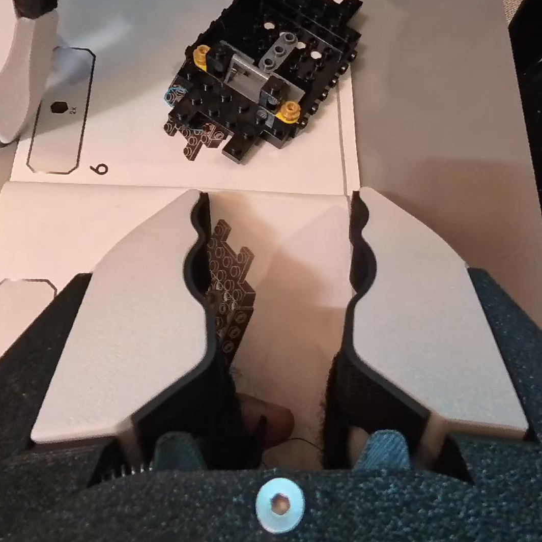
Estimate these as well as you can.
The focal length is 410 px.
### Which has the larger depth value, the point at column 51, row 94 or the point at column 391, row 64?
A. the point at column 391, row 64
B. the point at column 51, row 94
A

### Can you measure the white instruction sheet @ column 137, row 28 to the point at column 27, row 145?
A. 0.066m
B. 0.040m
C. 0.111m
A

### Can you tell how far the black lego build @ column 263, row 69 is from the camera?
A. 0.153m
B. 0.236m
A

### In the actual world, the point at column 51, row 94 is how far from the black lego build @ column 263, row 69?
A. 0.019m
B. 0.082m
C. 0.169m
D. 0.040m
B

